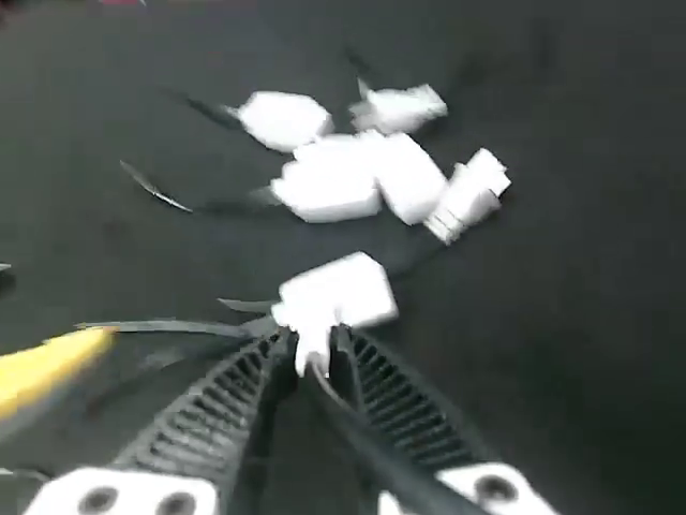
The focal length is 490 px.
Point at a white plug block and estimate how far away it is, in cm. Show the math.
Pixel: (413, 185)
Opposite edges: (380, 152), (434, 207)
Size in pixels = √((434 - 380)² + (207 - 152)²) = 77 px
Actual size ≈ 4.5 cm
Distance = focal length · actual size / size in pixels = 490 · 4.5 / 77 = 28.6 cm
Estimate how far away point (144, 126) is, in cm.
37.6
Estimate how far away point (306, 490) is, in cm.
22.1
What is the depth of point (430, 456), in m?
0.083
